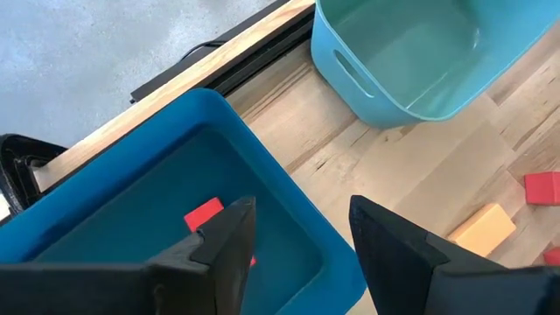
**In the eye-in-hand camera, how far vertically is the orange block @ (488, 227) from the gripper's approach line?**
Around 9.4 cm down, I think.

**Tell me how far the end effector's fingertips are from the blue bin @ (191, 157).**
approx 17.1 cm

**What's the z-distance of the orange block @ (488, 227) from the camera?**
Depth: 26.4 cm.

